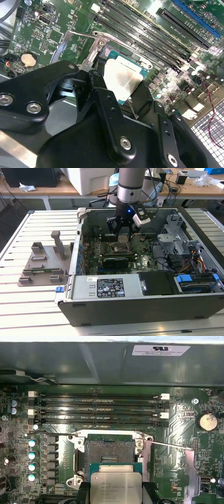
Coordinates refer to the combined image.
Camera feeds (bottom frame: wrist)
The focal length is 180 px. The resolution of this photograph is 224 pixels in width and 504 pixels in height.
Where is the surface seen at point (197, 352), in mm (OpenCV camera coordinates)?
(49, -39, 105)

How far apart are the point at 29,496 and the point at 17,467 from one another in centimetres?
4.0

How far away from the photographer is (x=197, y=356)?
11.2 centimetres

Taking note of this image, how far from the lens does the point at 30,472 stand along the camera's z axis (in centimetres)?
21.7

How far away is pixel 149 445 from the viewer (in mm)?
207

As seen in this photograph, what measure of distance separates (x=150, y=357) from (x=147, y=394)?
0.319 ft

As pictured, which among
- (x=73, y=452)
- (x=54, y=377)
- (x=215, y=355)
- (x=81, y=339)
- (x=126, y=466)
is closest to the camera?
(x=81, y=339)

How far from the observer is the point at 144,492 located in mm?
143

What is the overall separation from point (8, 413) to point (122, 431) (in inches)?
5.57

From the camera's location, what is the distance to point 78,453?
0.214 meters

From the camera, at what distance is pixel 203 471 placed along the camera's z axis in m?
0.218

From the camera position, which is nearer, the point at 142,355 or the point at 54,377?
the point at 142,355

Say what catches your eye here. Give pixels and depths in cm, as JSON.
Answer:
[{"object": "thin retention lever", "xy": [165, 444], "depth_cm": 18.6}, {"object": "open socket", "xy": [110, 450], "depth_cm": 21.3}, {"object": "cpu", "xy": [116, 494], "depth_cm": 14.9}]

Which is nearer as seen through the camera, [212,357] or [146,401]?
[212,357]

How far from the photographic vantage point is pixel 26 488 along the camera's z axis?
21.7cm

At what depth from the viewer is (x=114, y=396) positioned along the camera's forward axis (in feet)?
0.700

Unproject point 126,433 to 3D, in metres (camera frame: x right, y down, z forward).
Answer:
(0.017, 0.016, 0.214)

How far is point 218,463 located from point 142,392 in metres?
0.124
